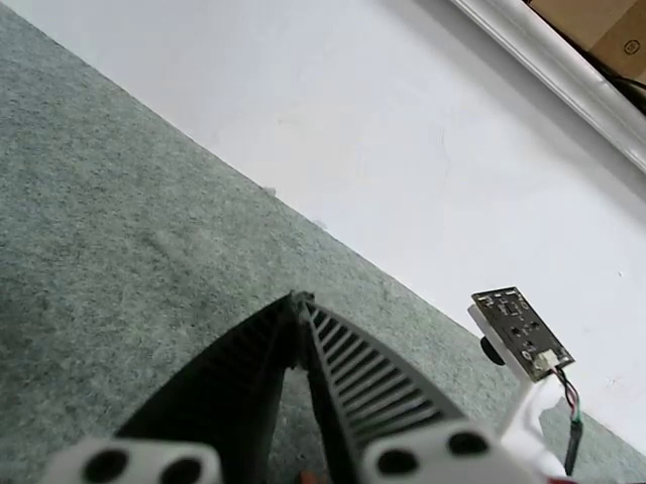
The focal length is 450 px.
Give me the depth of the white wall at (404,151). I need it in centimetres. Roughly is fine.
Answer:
44 cm
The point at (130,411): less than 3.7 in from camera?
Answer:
No
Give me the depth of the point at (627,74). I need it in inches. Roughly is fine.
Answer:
17 in
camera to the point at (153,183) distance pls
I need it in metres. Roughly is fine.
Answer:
0.36 m
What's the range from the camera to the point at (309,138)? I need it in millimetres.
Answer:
443 mm
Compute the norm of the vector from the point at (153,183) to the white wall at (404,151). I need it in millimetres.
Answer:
230 mm
